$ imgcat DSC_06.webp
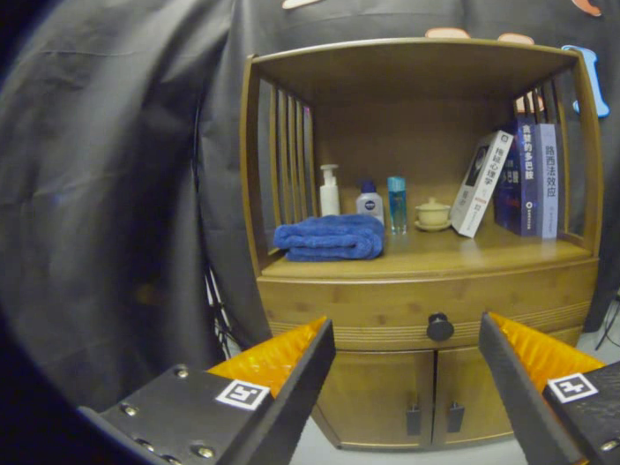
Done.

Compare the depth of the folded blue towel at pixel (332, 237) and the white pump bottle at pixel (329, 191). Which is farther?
The white pump bottle.

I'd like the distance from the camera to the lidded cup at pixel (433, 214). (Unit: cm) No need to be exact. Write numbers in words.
Fifty-eight centimetres.

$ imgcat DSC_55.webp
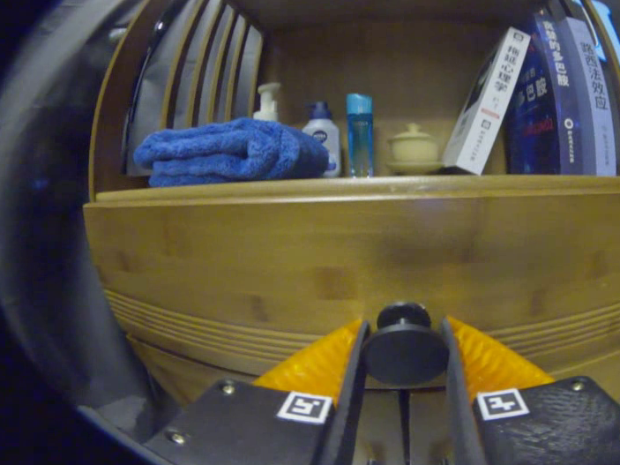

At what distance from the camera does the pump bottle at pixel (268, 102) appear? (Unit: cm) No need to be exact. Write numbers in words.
Forty-four centimetres.

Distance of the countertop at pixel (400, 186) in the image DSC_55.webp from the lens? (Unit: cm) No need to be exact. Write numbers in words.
Fourteen centimetres.

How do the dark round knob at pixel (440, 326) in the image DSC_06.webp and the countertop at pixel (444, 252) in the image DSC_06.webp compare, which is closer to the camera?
The dark round knob.

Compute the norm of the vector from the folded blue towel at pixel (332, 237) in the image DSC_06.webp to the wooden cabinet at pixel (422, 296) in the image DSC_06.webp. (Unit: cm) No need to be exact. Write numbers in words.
Eighteen centimetres.

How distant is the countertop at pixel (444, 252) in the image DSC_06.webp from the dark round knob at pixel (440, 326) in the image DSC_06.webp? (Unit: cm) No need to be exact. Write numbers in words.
Sixteen centimetres.

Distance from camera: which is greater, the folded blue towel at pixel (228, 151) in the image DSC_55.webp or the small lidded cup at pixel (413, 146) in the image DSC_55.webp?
The small lidded cup.

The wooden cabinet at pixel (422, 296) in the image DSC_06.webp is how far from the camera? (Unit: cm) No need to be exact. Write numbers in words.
Thirty-seven centimetres.

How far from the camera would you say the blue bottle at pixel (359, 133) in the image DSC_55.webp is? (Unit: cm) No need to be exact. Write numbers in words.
Thirty-nine centimetres.

